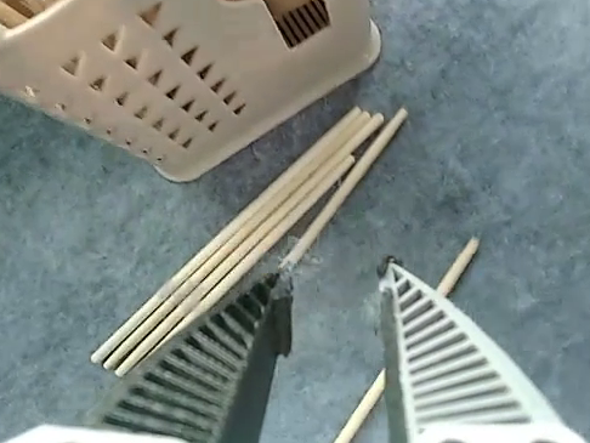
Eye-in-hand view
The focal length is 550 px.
Input: Tell which is farther away: point (276, 396) or the basket at (172, 86). Reply in plain English.
Output: It's point (276, 396).
Input: I want the depth gap: how far behind point (105, 137) is point (389, 83), in millimetres? Reply in plain English.
Output: It's 55mm farther away.
Input: Give the 3D distance separating point (276, 396) and the basket at (172, 86). Measure in millimetres. Reply in plain English.
Output: Straight line: 156mm.
Input: Tell me: point (192, 361) or point (408, 179), which is nearer the camera? Reply in plain English.
Output: The nearer one is point (192, 361).
Input: How far is point (389, 83) away from point (192, 361), in millimetres? Reply in plain English.
Output: About 223mm.
Input: Report the depth value at point (291, 7). Measure in millimetres. Reply in plain English.
Output: About 225mm from the camera.
Input: Please report the distance between the lens and point (106, 95). Measure in millimetres. Reply in plain English.
Output: 206mm.
